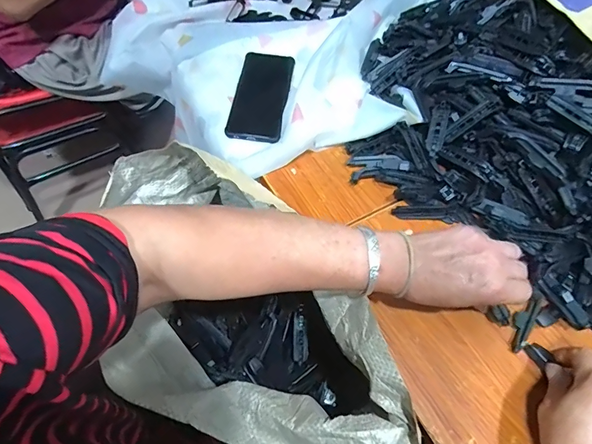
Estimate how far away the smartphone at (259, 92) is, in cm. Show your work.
Edge pixels: (268, 54), (250, 141)
True span across the view ≈ 12.6 cm
Span in the image = √((268 − 250)² + (141 − 54)²) = 89 px
Focal length ≈ 380 px
Distance from the camera = focal length × true span ÷ span in the image = 380 × 12.6 ÷ 89 = 53.8 cm
